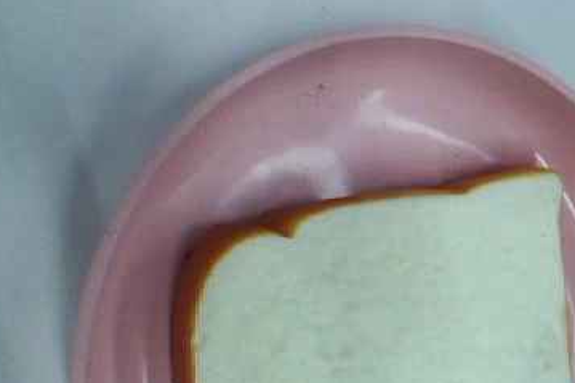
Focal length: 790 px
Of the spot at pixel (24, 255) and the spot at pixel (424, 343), the spot at pixel (24, 255) is lower.
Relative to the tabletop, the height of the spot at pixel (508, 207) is 0.03 m.
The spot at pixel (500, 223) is 0.03 m above the tabletop.
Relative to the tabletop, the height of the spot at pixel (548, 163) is 0.02 m.
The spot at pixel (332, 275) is 0.03 m above the tabletop.
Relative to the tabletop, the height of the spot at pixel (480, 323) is 0.03 m.
